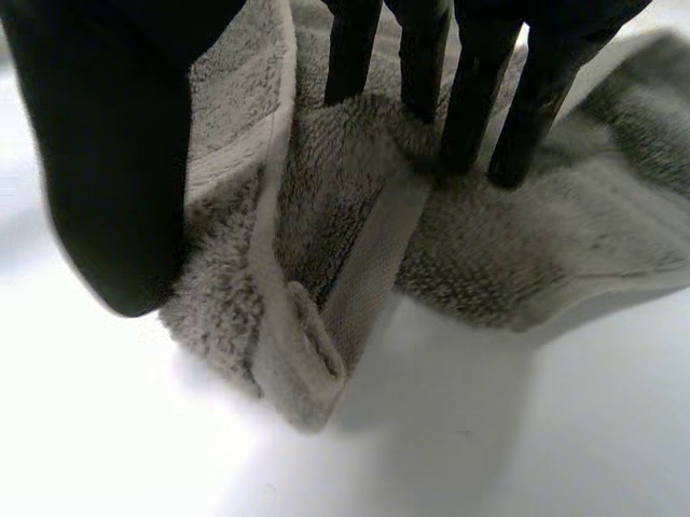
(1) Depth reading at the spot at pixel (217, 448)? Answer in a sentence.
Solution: It's roughly 0.144 metres from the lens.
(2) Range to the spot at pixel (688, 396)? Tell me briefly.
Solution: 0.141 metres.
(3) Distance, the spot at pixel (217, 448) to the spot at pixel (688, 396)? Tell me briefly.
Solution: Approximately 0.159 metres.
